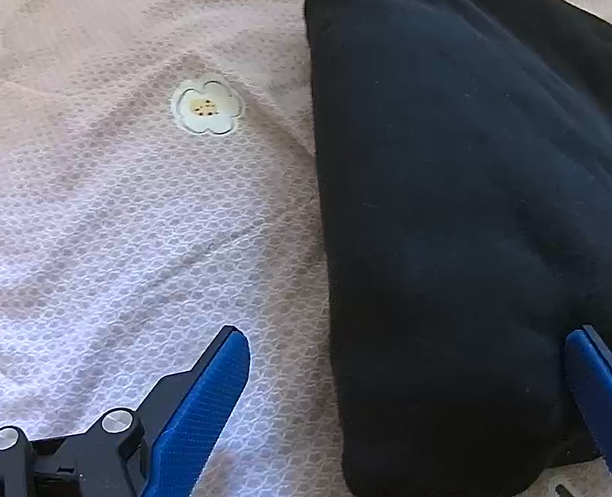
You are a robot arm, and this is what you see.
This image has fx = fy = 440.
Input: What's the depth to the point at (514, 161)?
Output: About 11.7 cm.
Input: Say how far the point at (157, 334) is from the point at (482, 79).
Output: Close to 14.0 cm.
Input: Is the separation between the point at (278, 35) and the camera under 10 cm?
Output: no
